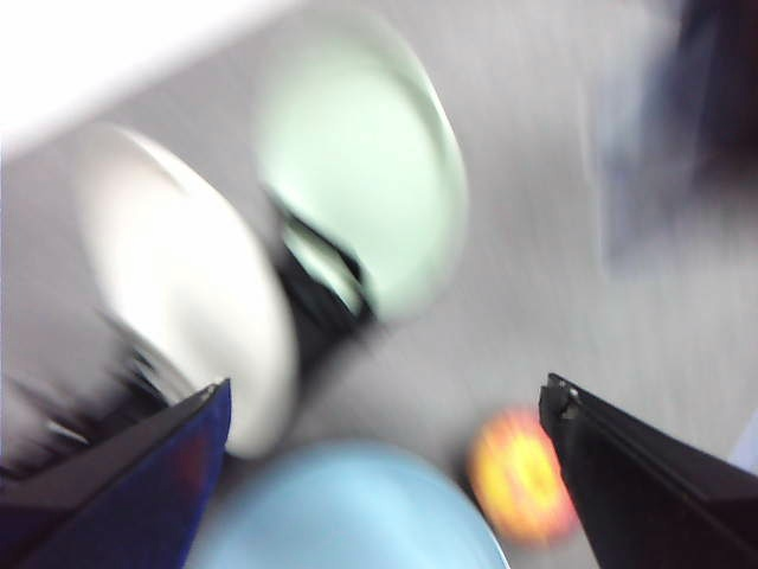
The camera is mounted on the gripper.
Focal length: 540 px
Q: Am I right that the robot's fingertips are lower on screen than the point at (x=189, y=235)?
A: yes
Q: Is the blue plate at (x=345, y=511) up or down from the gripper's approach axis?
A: down
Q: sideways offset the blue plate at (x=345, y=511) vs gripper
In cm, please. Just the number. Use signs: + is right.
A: -3.0
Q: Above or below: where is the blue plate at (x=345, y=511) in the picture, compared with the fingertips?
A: below
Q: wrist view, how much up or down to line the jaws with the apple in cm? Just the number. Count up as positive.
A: -16.1
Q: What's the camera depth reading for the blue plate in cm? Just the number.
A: 38.1
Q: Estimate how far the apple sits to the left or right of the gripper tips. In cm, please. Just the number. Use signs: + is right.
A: 8.2
